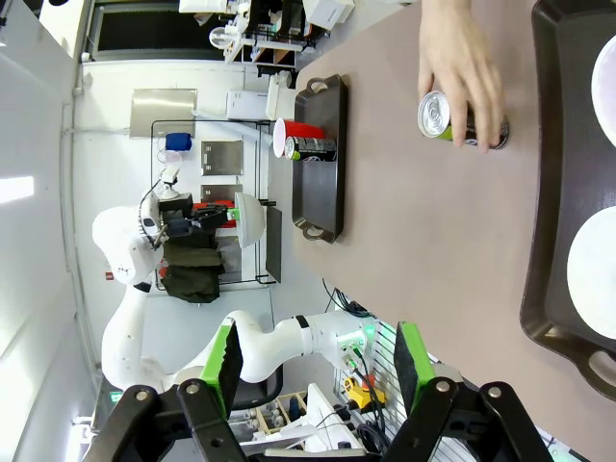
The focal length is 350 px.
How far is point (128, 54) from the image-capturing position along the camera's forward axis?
3454 mm

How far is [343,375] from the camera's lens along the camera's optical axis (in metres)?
1.10

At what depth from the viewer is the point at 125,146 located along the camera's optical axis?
3748 millimetres

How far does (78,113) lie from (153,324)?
9.521 feet

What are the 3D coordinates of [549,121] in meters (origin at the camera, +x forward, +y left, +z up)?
(0.294, -0.248, 0.123)

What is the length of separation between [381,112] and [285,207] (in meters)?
3.29

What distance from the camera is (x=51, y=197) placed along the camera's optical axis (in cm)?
305.2

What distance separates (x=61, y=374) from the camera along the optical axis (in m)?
3.01

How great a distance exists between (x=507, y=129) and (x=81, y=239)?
471.8 centimetres

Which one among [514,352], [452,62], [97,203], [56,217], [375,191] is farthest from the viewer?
[97,203]

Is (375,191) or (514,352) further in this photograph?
(375,191)

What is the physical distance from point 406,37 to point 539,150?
342 millimetres

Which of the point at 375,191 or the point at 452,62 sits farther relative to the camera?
the point at 375,191

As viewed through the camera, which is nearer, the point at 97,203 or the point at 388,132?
the point at 388,132

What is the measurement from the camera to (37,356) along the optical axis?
2.53 metres

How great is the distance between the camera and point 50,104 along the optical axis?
2.74 meters

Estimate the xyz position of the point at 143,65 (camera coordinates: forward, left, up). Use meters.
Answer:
(3.563, 2.060, 2.107)

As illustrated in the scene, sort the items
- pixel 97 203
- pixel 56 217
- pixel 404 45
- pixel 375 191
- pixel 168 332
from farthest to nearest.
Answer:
pixel 168 332 > pixel 97 203 > pixel 56 217 > pixel 375 191 > pixel 404 45

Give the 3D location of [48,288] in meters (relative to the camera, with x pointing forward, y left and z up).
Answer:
(2.976, 2.836, -0.533)

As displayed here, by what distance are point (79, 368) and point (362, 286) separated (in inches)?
174.97

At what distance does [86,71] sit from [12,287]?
8.892 ft

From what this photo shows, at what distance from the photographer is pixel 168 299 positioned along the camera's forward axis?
4.21 m

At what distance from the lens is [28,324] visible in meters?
2.45
